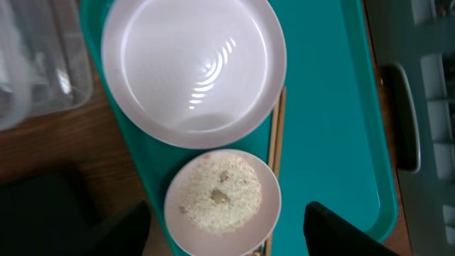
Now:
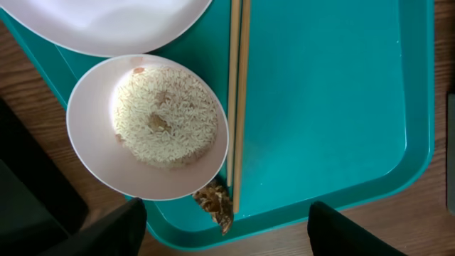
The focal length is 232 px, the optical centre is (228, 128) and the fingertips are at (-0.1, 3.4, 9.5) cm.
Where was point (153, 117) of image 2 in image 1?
[215, 192]
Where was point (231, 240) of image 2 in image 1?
out of view
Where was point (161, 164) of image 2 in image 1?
[215, 230]
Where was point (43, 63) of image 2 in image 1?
[136, 150]
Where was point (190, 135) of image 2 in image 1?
[244, 204]
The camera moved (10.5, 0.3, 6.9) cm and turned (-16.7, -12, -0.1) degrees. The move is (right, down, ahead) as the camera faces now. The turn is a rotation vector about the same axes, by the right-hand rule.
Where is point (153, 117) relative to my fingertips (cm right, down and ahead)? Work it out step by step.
In image 1: (215, 192)
Lens distortion: small
Without the rotation = (215, 192) rotated by (16.7, 12, 0.1) degrees = (264, 123)
Disparity in x = 264 − 153 = 111 px
Pixels from centre = 264 − 228 = 36 px
Depth = (focal length × move right − pixels from centre × move ahead) ÷ disparity = (232 × 10.5 − 36 × 6.9) ÷ 111 = (2436 − 248.4) ÷ 111 = 2187.6 ÷ 111 = 19.7 cm
Right of the camera = (x − centre x) × depth ÷ focal length = (153 − 228) × 19.7 ÷ 232 = -6.4 cm
Down from the camera = (y − centre y) × depth ÷ focal length = (117 − 128) × 19.7 ÷ 232 = -0.9 cm
From the fingertips = (right, down, depth) − fingertips = (-6.4, -0.9, 19.7) − (-0.1, 3.4, 9.5) = (-6.3, -4.3, 10.2) cm
Between the fingers? no
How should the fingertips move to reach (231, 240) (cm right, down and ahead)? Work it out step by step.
In image 1: out of view, so can't triangulate
Depth by eye ≈ 26.1 cm
Right of the camera = (x − centre x) × depth ÷ focal length = (231 − 228) × 26.1 ÷ 232 = 0.3 cm
Down from the camera = (y − centre y) × depth ÷ focal length = (240 − 128) × 26.1 ÷ 232 = 12.6 cm
From the fingertips = (right, down, depth) − fingertips = (0.3, 12.6, 26.1) − (-0.1, 3.4, 9.5) = (0.4, 9.2, 16.6) cm
Between the fingers? no
